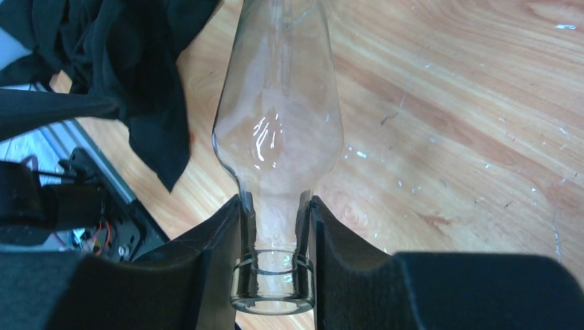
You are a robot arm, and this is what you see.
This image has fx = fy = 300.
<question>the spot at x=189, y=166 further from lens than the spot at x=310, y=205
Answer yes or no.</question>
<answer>yes</answer>
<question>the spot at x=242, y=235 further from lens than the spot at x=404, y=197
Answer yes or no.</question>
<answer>no</answer>
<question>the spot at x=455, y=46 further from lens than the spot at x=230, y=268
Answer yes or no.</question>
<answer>yes</answer>
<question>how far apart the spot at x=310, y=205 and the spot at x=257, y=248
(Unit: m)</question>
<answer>approx. 0.029 meters</answer>
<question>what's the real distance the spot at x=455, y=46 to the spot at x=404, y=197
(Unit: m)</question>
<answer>approx. 0.118 meters</answer>
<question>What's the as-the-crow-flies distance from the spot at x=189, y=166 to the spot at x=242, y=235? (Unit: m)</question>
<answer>approx. 0.241 meters</answer>
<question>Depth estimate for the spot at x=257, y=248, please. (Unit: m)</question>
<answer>approx. 0.115 meters</answer>
